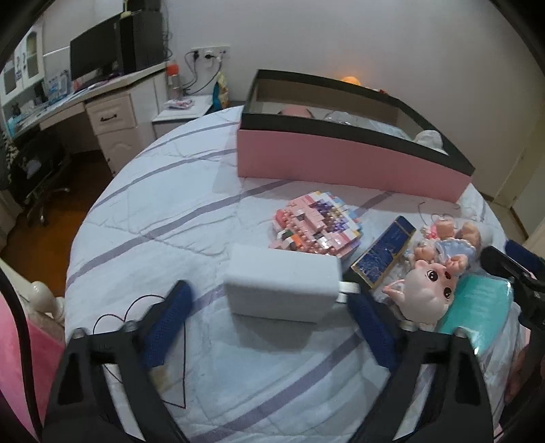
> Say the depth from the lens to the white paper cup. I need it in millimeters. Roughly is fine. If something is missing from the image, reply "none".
none
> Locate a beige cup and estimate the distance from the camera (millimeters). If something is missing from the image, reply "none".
none
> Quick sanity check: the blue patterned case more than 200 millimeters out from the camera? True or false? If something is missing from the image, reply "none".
False
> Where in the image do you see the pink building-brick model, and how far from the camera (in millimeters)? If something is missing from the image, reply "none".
x=315, y=227, 115 millimeters
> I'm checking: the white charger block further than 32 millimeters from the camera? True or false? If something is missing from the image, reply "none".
True
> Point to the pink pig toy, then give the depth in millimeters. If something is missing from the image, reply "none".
x=426, y=293, 88 millimeters
